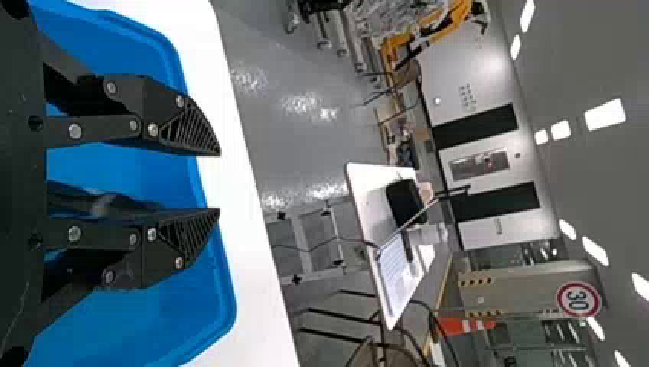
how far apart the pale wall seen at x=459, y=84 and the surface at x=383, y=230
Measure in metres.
8.89
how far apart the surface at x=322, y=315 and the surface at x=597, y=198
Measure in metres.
5.33
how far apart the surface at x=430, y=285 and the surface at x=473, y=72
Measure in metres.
6.08
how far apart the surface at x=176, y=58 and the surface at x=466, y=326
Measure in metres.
4.85
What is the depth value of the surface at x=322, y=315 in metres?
2.10
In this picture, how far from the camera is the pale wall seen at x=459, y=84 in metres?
9.01
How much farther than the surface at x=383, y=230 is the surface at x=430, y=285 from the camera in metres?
4.41
